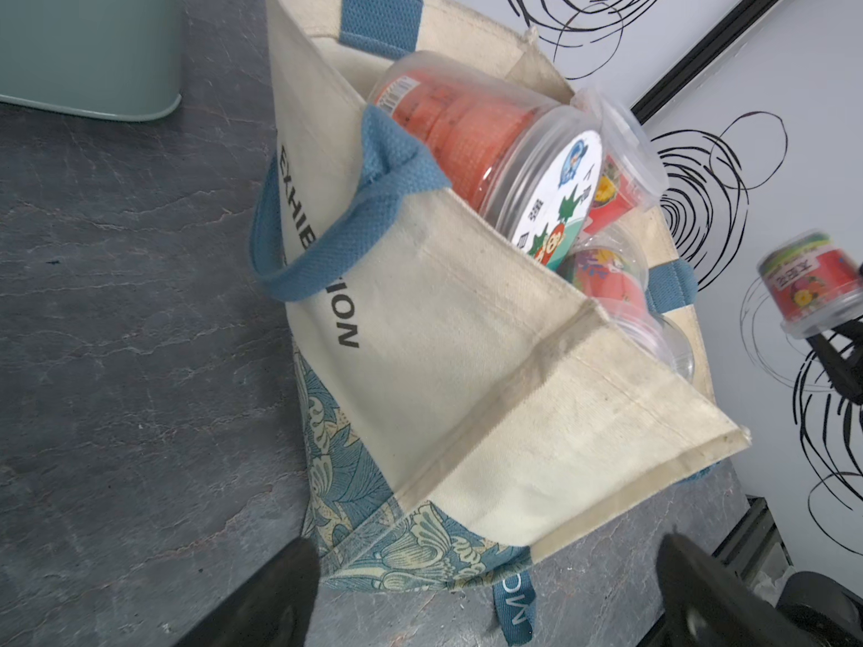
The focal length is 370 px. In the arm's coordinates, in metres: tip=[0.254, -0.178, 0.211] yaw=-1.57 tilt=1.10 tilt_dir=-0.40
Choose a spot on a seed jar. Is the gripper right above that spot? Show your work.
Seed jar: at (809, 284)
Going straight down, the gripper lands at: (288, 553)
Gap right in the picture ≈ 0.297 m
Gap up in the picture ≈ 0.178 m
Picture right, in the arm's axes = (cos(yaw), sin(yaw)) = (cos(-1.57), sin(-1.57)) = (0.001, -1.000)
Picture up, in the arm's axes = (-sin(yaw), cos(yaw)) = (1.000, 0.001)
Move = gap right × picture right + gap up × picture up = 0.297 × (0.001, -1.000) + 0.178 × (1.000, 0.001) = (0.178, -0.297) m
Goal = tip + move = (0.254, -0.178) + (0.178, -0.297) = (0.432, -0.475) m
Distance to move = √(0.178² + (-0.297)²) = 0.346 m
Lined up (within 0.02 m)? 0.346 ≥ 0.02, so no
